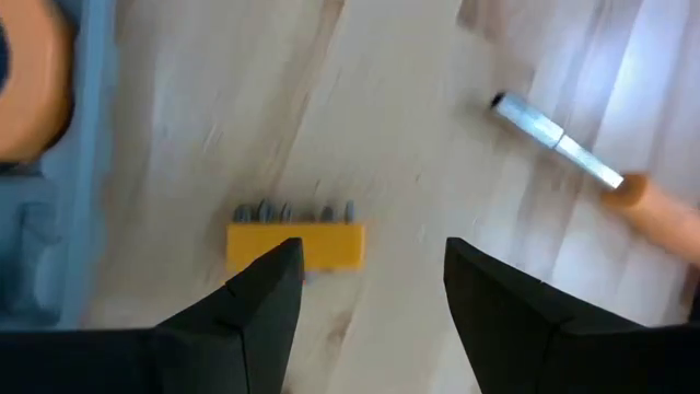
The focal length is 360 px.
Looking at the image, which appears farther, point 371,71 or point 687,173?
point 687,173

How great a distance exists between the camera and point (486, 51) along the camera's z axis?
0.156 m

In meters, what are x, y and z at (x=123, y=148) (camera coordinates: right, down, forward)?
(-0.076, -0.016, 0.119)

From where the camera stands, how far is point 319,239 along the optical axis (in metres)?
0.125

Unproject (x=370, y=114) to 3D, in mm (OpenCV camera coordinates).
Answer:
(9, -32, 143)

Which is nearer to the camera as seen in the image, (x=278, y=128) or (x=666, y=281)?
(x=278, y=128)

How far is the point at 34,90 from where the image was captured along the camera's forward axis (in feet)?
0.292

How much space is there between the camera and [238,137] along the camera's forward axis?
0.425 feet

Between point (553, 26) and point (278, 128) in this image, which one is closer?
point (278, 128)

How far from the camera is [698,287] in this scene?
0.205 metres

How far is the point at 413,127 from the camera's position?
14.9cm

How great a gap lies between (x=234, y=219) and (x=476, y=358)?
0.091 m

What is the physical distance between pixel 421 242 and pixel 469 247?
0.056 m

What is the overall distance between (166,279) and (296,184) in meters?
0.058

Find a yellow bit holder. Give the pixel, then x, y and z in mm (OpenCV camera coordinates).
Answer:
(333,246), at (-5, 18, 126)

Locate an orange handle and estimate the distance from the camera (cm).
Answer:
(660, 219), 16.8 cm

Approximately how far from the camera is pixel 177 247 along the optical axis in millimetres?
127

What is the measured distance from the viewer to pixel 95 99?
0.312ft

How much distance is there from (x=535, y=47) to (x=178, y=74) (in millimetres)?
153
